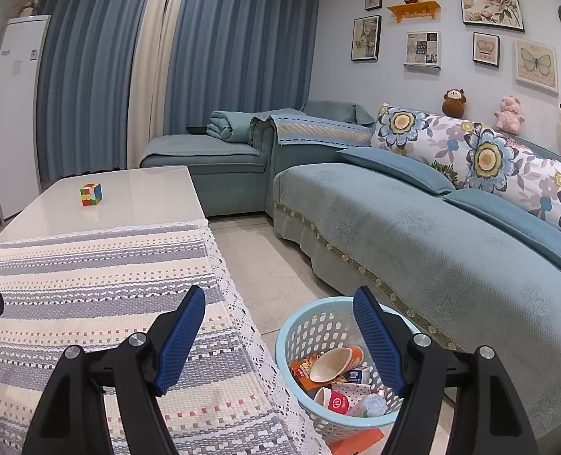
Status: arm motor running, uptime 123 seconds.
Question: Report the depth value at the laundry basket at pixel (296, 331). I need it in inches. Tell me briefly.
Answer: About 16.4 inches from the camera.

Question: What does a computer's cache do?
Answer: Stores frequently used data for quick access.

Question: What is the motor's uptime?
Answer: The motor's uptime is 123 seconds.

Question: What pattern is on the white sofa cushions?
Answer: Floral

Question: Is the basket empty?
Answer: No, it has items inside.

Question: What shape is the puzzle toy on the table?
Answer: Cube

